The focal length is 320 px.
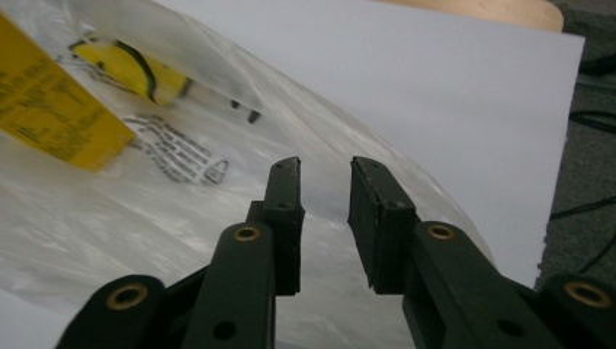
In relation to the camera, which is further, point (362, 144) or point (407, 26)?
point (407, 26)

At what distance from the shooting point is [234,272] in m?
0.061

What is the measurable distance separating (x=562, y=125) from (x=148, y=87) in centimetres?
26.2

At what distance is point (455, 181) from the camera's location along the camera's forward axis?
17.4 cm

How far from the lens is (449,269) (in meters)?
0.062

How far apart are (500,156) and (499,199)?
0.088 ft

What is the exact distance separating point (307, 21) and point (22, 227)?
24.1 centimetres

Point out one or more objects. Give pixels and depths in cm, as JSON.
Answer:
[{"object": "bag", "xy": [147, 218], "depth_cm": 18.7}, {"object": "yellow packet", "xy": [51, 118], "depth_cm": 16.1}]

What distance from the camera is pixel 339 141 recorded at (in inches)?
7.50

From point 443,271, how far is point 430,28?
21.5cm

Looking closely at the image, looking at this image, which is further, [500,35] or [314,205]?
[500,35]

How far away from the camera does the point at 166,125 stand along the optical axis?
0.213 meters

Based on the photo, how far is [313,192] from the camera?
0.598 ft

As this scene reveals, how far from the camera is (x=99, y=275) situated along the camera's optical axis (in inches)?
6.92

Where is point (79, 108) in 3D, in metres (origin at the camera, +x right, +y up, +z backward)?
(-0.123, 0.035, -0.169)

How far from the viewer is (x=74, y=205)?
197 mm

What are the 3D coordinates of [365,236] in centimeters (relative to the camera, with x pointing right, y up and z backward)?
(1.7, -1.8, -9.0)

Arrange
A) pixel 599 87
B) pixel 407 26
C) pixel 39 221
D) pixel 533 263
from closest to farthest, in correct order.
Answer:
pixel 533 263
pixel 39 221
pixel 407 26
pixel 599 87
